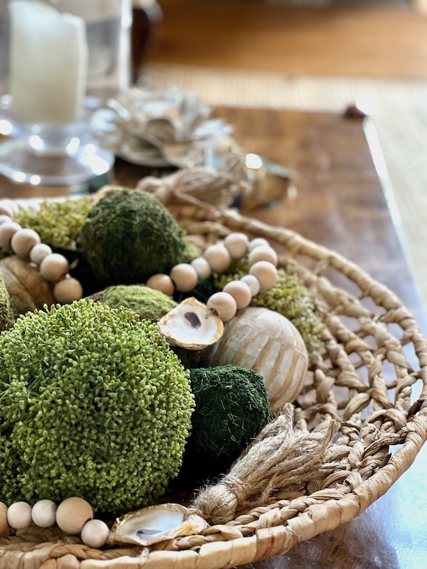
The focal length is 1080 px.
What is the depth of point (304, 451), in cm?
70.5
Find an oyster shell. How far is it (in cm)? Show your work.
Pixel: (156, 524)
Edges: (110, 532), (202, 518)
Span in pixels = √((202 - 110)² + (532 - 518)²) = 93 px
True span ≈ 5.7 cm
Depth = focal length · true span / span in pixels = 1080 · 5.7 / 93 = 66.2 cm
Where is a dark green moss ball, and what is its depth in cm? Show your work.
Pixel: (223, 418)
Edges: (200, 480), (243, 368)
Span in pixels = √((243 - 200)² + (480 - 368)²) = 120 px
True span ≈ 8.0 cm
Depth = focal length · true span / span in pixels = 1080 · 8.0 / 120 = 72.0 cm
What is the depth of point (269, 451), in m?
0.699
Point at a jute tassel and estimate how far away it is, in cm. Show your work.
Pixel: (267, 469)
Edges: (201, 515), (334, 421)
Span in pixels = √((334 - 201)² + (515 - 421)²) = 163 px
True span ≈ 10.6 cm
Depth = focal length · true span / span in pixels = 1080 · 10.6 / 163 = 70.2 cm
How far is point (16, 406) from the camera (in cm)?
66.1
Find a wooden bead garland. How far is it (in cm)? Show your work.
Pixel: (220, 264)
Edges: (146, 285), (276, 262)
Span in pixels = √((276 - 146)² + (285 - 262)²) = 132 px
True span ≈ 10.5 cm
Depth = focal length · true span / span in pixels = 1080 · 10.5 / 132 = 85.9 cm
